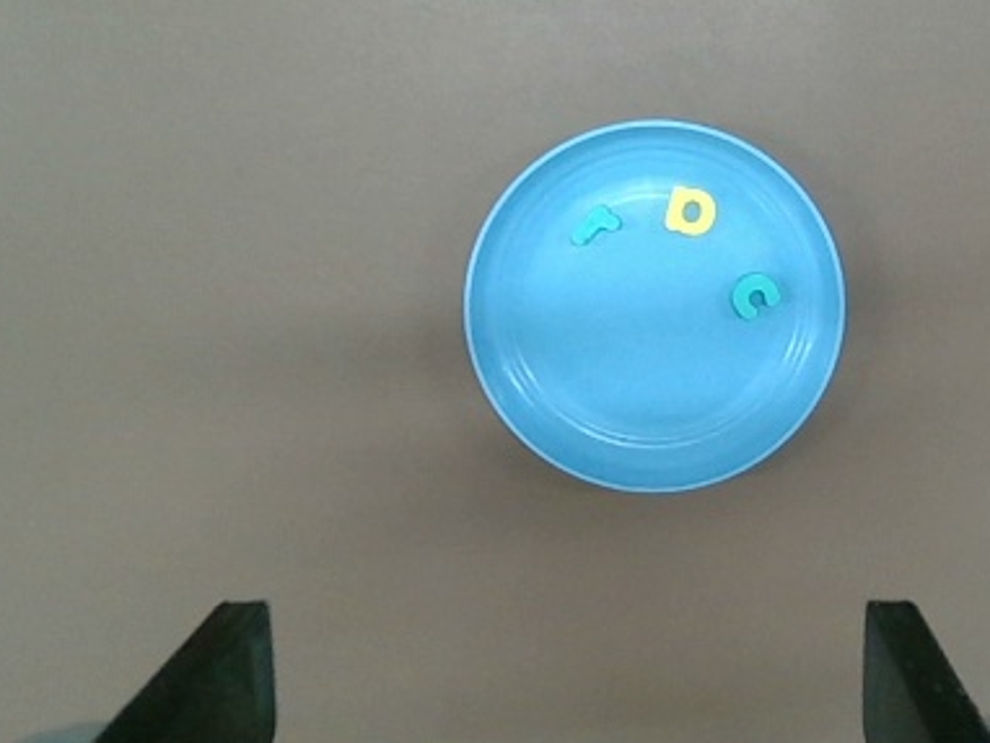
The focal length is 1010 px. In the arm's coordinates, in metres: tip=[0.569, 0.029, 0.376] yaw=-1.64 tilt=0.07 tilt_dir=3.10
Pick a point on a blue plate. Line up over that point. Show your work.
Blue plate: at (654, 278)
Where the gripper would land: (614, 249)
Gap right in the picture ≈ 0.020 m
Gap up in the picture ≈ -0.016 m
Picture right, in the arm's axes = (cos(yaw), sin(yaw)) = (cos(-1.64), sin(-1.64)) = (-0.069, -0.998)
Picture up, in the arm's axes = (-sin(yaw), cos(yaw)) = (0.998, -0.069)
Move = gap right × picture right + gap up × picture up = 0.020 × (-0.069, -0.998) + (-0.016) × (0.998, -0.069) = (-0.017, -0.019) m
Target = tip + move = (0.569, 0.029) + (-0.017, -0.019) = (0.552, 0.010) m
Distance to move = √((-0.017)² + (-0.019)²) = 0.025 m
Already lined up (within 0.02 m)? 0.025 ≥ 0.02, so no
